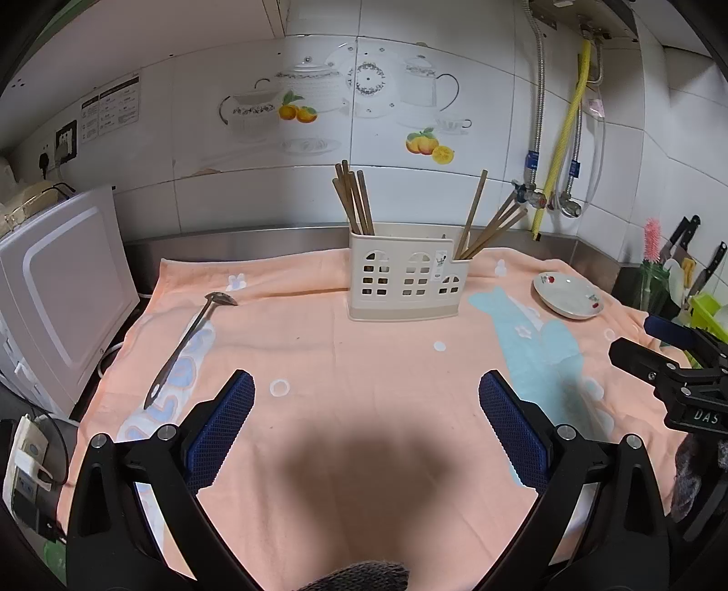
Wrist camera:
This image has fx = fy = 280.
Question: depth of the surface at (492, 414)
Answer: 9.0 centimetres

Question: Can you tell how far the surface at (404, 140) is from the camera?
Answer: 44.9 centimetres

Question: Less than 60 centimetres from the camera: is that where the surface at (173, 252) is? True or false?
Answer: true

Question: Give me the depth of the surface at (284, 182).
Answer: 45.2 centimetres

Question: How far are the surface at (390, 318) and the surface at (445, 148) from each other?
Answer: 33.6 centimetres

Question: Tell me the distance between the camera and the surface at (445, 148).
Answer: 46.8 centimetres

Question: Could you estimate how far the surface at (562, 318) is from the camera?
Answer: 47.6 centimetres

